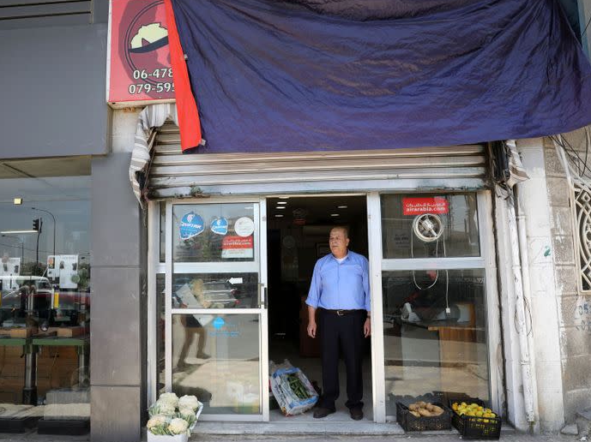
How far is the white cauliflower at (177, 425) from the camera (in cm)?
398.6
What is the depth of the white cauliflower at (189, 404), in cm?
434.0
